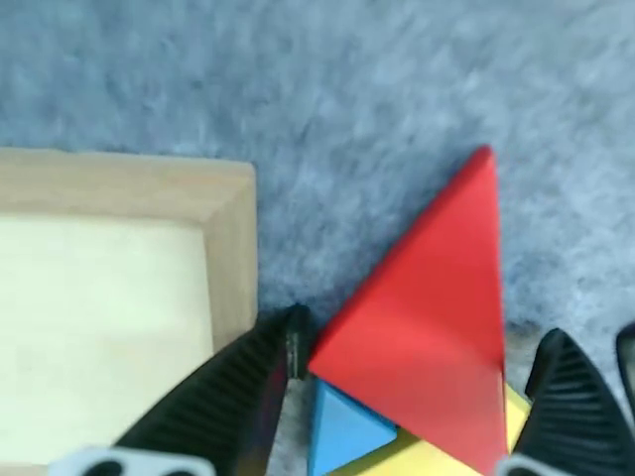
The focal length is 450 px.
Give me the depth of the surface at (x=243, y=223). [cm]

The z-distance from the camera to the surface at (x=243, y=223) is 9.1 centimeters.

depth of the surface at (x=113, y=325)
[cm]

The camera is separated from the surface at (x=113, y=325) by 11.3 centimeters.

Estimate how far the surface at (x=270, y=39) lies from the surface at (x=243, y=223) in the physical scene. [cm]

The estimated distance from the surface at (x=270, y=39) to the surface at (x=243, y=223) is 3.5 centimeters.

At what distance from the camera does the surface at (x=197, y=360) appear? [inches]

The range from the camera to the surface at (x=197, y=360) is 4.8 inches.

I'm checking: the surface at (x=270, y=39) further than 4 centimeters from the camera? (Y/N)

Y

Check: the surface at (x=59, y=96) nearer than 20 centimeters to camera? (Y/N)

Y

